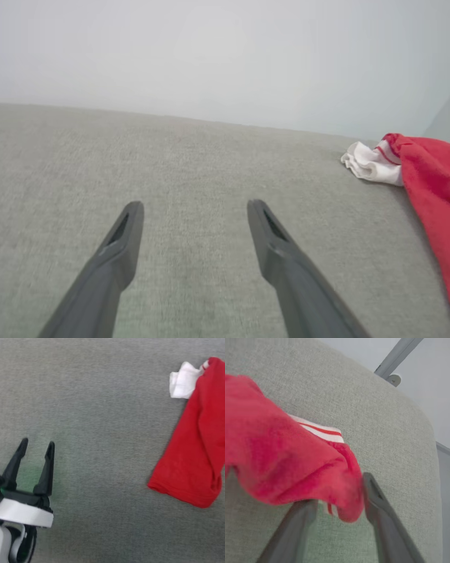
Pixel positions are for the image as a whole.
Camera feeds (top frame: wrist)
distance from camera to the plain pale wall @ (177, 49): 18in
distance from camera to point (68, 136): 11in
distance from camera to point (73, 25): 16in
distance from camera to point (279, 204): 9in
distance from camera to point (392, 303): 7in
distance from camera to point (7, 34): 15in
